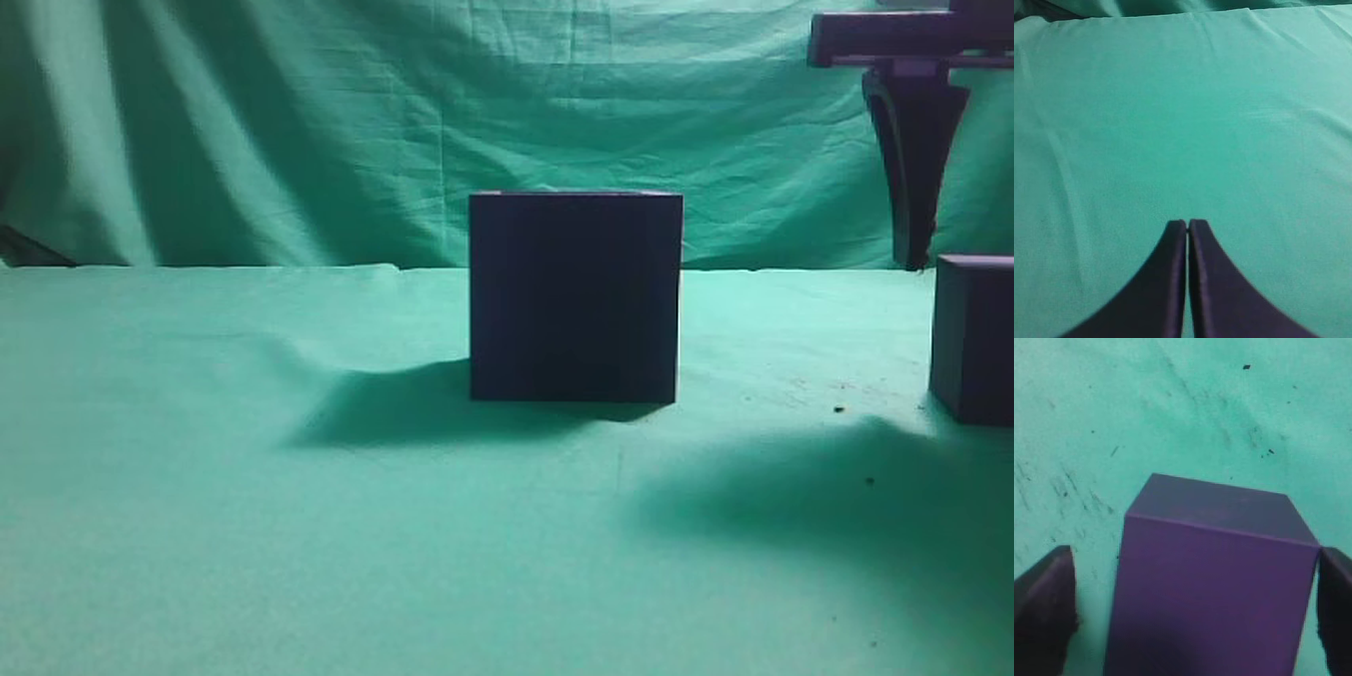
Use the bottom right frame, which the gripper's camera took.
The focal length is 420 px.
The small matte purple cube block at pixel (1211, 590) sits 0.6 inches from the gripper's fingertips.
